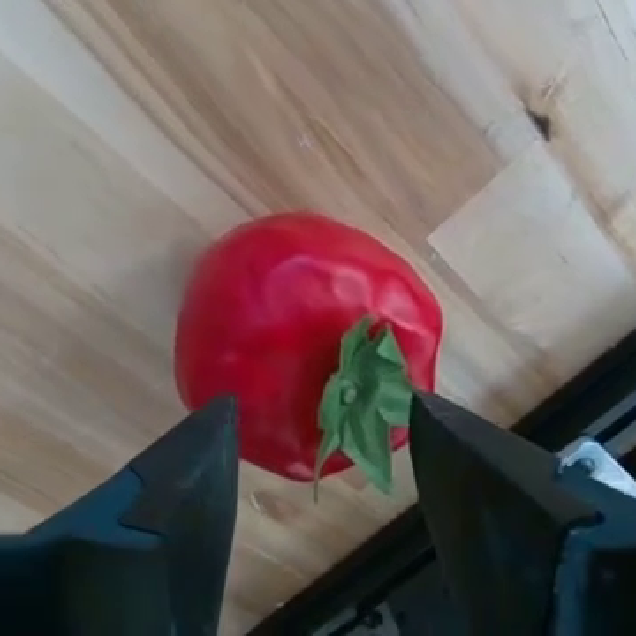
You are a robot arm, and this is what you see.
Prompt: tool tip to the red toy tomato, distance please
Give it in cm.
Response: 2.5

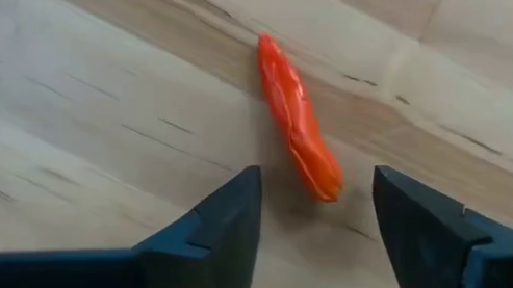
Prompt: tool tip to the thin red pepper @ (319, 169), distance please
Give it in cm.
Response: 0.5

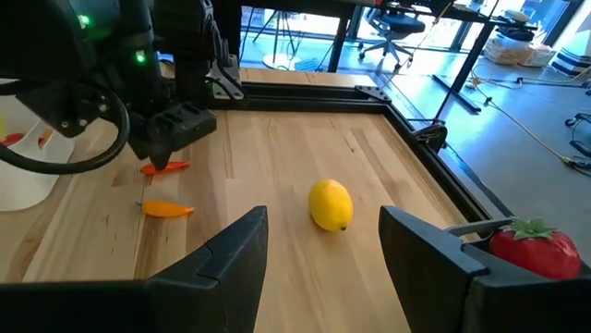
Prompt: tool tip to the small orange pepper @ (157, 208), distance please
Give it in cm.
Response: 27.6

